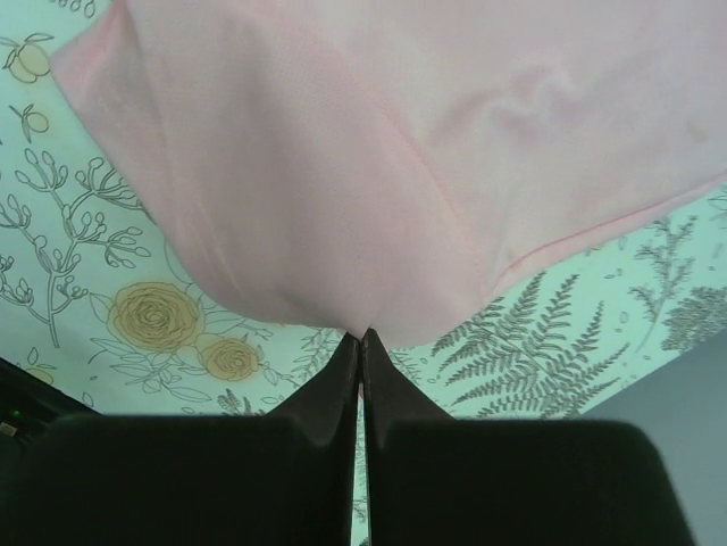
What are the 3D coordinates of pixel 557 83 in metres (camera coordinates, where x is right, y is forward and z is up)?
(0.077, 0.175, 0.077)

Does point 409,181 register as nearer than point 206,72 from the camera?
No

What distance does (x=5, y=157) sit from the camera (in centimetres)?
15.8

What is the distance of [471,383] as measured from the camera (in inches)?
10.26

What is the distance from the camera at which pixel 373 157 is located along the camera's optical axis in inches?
6.80

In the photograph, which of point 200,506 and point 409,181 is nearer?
point 200,506

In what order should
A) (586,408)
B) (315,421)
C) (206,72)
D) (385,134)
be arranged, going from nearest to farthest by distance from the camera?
1. (315,421)
2. (206,72)
3. (385,134)
4. (586,408)

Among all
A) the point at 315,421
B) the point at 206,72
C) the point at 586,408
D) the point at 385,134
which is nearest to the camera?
the point at 315,421

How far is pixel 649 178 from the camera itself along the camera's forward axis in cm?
20.2

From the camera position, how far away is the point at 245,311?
0.646 ft

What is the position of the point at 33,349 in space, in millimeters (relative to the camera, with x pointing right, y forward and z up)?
(-149, 199, -32)

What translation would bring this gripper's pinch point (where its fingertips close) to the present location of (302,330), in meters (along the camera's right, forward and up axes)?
(-0.029, 0.070, -0.007)

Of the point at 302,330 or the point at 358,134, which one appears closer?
the point at 358,134

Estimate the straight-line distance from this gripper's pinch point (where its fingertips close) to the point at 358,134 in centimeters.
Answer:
7.5

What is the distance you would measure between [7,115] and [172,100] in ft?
0.183

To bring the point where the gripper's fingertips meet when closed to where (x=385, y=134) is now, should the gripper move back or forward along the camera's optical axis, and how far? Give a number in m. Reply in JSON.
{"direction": "forward", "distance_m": 0.023}

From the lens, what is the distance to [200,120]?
160 mm

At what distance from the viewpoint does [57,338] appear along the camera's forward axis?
198 mm

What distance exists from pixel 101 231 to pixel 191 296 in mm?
45

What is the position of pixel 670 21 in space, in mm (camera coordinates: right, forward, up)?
(117, 169, 98)

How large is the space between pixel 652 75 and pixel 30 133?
9.42 inches

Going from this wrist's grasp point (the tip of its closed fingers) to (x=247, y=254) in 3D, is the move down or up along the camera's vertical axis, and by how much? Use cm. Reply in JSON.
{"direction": "up", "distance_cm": 2.9}

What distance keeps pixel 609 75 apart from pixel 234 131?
0.149m

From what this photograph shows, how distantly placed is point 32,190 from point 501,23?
0.185 meters

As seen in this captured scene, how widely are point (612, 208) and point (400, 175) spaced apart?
0.344 ft

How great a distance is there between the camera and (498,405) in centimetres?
27.5

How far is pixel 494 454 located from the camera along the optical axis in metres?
0.032
